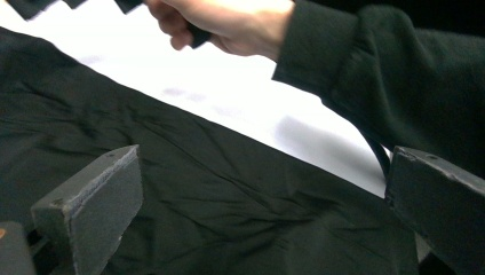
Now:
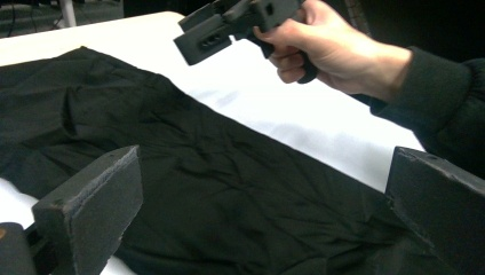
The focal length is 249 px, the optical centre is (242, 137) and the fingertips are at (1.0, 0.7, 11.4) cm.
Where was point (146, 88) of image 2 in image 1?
[17, 54]
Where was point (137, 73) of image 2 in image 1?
[6, 36]
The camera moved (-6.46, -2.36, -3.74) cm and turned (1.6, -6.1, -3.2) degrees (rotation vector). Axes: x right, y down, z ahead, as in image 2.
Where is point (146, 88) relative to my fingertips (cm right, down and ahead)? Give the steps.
Same point in image 1: (17, 54)
Lens distortion: small
Corrected for the turn = (17, 54) rotated by (-1.6, 6.1, 3.2) degrees = (67, 57)
Disparity in x = 67 - 146 = -79 px
Pixels from centre = 67 - 242 = -175 px
Depth = (focal length · move right - pixels from centre · move ahead) / disparity = (249 · (-6.46) - (-175) · (-3.74)) / (-79) = (-1608.54 - 654.5) / (-79) = -2263.04 / (-79) = 28.6 cm
Right of the camera = (x - centre x) · depth / focal length = (146 - 242) · 28.6 / 249 = -11.0 cm
Down from the camera = (y - centre y) · depth / focal length = (88 - 137) · 28.6 / 249 = -5.6 cm
From the fingertips = (right, down, depth) - fingertips = (-11.0, -5.6, 28.6) - (1.0, 0.7, 11.4) = (-12.0, -6.3, 17.2) cm
Is that point where the fingertips would close? no
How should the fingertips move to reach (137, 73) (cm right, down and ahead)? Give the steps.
Same point in image 1: (6, 36)
Lens distortion: small
Corrected for the turn = (6, 36) rotated by (-1.6, 6.1, 3.2) degrees = (59, 41)
Disparity in x = 59 - 137 = -78 px
Pixels from centre = 59 - 242 = -183 px
Depth = (focal length · move right - pixels from centre · move ahead) / disparity = (249 · (-6.46) - (-183) · (-3.74)) / (-78) = (-1608.54 - 684.42) / (-78) = -2292.96 / (-78) = 29.4 cm
Right of the camera = (x - centre x) · depth / focal length = (137 - 242) · 29.4 / 249 = -12.4 cm
Down from the camera = (y - centre y) · depth / focal length = (73 - 137) · 29.4 / 249 = -7.6 cm
From the fingertips = (right, down, depth) - fingertips = (-12.4, -7.6, 29.4) - (1.0, 0.7, 11.4) = (-13.4, -8.3, 18.0) cm
Is that point where the fingertips would close? no
